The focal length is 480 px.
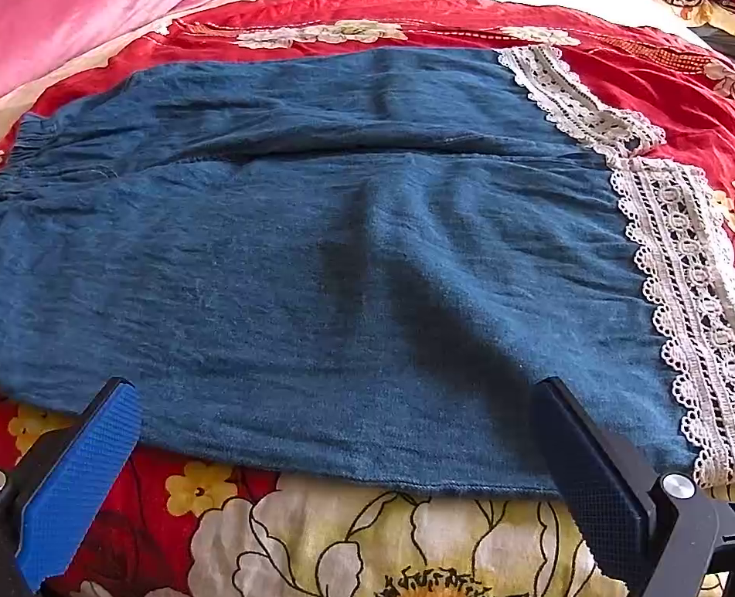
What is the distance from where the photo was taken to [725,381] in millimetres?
161

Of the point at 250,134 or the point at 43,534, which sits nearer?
the point at 43,534

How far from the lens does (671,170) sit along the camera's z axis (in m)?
0.246

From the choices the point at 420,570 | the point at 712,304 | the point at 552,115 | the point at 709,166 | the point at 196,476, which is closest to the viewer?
the point at 420,570

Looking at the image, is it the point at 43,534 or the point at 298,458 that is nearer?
the point at 43,534

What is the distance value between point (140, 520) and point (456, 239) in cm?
18.9

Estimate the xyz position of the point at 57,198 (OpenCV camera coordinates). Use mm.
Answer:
(-192, -59, 247)

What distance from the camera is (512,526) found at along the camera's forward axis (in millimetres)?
151

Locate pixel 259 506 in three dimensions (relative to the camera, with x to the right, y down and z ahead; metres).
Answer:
(-0.038, 0.077, 0.161)

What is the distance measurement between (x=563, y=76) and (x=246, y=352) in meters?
0.379

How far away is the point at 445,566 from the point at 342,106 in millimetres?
311

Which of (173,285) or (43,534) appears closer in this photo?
(43,534)

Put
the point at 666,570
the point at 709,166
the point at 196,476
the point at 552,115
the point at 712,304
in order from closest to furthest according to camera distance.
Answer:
the point at 666,570, the point at 196,476, the point at 712,304, the point at 709,166, the point at 552,115

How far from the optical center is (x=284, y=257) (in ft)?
0.732

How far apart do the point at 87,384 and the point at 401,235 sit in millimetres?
158

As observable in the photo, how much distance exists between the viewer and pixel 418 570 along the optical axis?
14.5 cm

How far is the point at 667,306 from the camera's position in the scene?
0.198m

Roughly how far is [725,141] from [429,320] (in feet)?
0.988

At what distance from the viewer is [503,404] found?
0.171 meters

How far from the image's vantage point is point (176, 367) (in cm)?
19.0

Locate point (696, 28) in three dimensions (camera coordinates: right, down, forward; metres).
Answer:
(1.115, -0.840, 1.100)

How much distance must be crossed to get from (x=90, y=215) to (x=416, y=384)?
21.3cm

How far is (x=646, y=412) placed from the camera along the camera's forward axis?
0.159 meters
